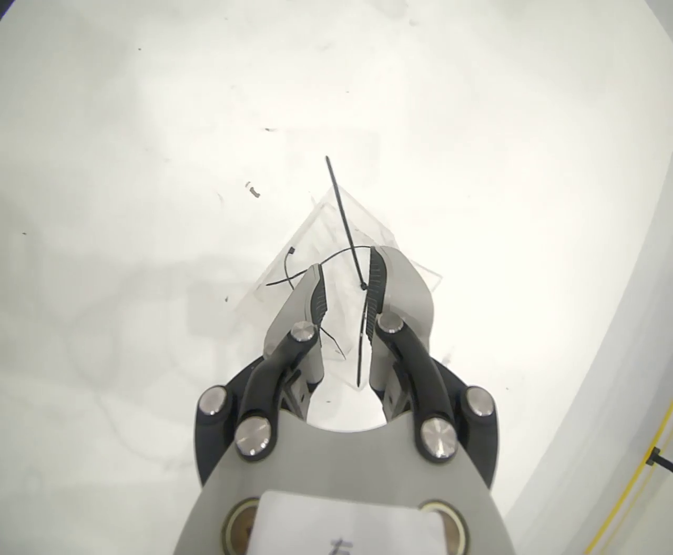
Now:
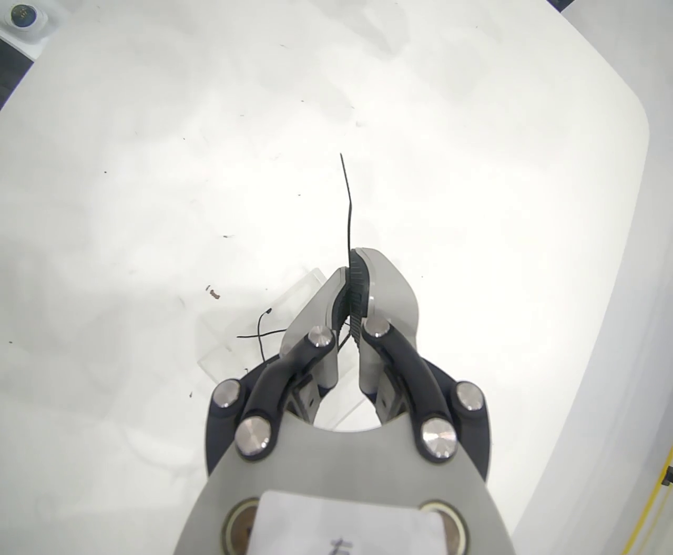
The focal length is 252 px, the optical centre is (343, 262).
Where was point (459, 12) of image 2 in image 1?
out of view
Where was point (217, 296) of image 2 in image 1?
[258, 195]
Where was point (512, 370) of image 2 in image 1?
[552, 303]
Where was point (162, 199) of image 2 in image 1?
[200, 80]
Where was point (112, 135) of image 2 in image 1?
[149, 8]
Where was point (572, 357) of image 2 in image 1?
[608, 296]
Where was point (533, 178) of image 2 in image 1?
[585, 107]
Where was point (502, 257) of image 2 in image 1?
[552, 184]
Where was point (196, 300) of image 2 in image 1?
[235, 196]
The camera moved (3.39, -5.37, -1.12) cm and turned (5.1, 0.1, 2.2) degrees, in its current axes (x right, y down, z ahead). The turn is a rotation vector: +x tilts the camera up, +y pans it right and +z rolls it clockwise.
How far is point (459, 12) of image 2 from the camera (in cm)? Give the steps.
Same point in image 1: out of view, so can't triangulate
Depth by eye ≈ 23.5 cm
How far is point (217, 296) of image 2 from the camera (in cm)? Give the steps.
Same point in image 1: (258, 195)
Lens distortion: small
Without the rotation = (258, 195) rotated by (-5.1, -0.1, -2.2) degrees = (257, 222)
Disparity in y = 222 − 296 = -74 px
Pixels from centre = 222 − 262 = -40 px
Depth = (focal length × move down − pixels from centre × move ahead) ÷ disparity = (252 × (-5.37) − (-40) × (-1.12)) ÷ (-74) = (-1353.24 − 44.8) ÷ (-74) = -1398.04 ÷ (-74) = 18.9 cm
